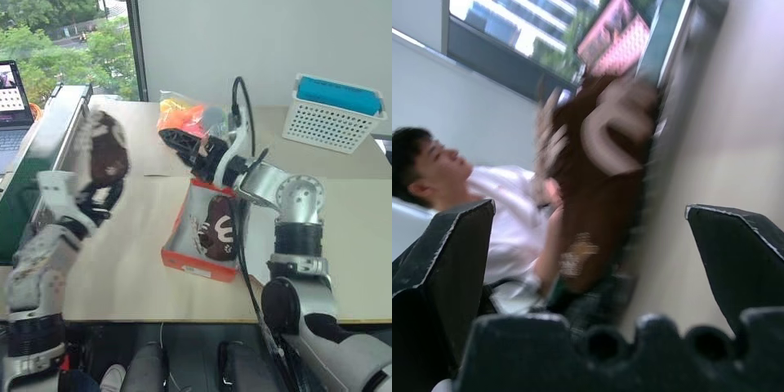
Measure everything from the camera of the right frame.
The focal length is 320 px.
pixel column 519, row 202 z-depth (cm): 107.0
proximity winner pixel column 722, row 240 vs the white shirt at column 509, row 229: pixel column 722, row 240
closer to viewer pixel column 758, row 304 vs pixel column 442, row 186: pixel column 758, row 304
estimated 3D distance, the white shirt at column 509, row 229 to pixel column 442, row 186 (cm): 24.1
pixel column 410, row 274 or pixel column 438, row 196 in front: pixel column 410, row 274
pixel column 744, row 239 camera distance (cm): 7.8
